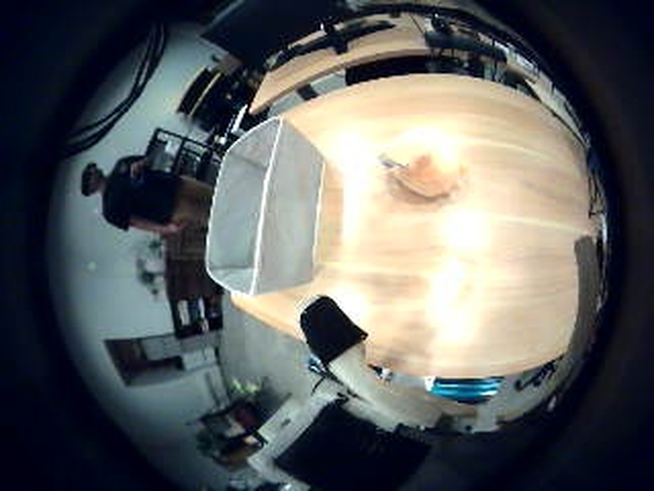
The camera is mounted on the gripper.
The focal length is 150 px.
more remote of point 356,266 and the grey open container at 266,211: point 356,266
viewer distance to point 248,238 (m): 0.44
camera proximity point 456,324 vs point 195,260: point 456,324
point 375,324 distance from lens (m): 0.27
camera-to-point 250,346 distance (m): 1.68
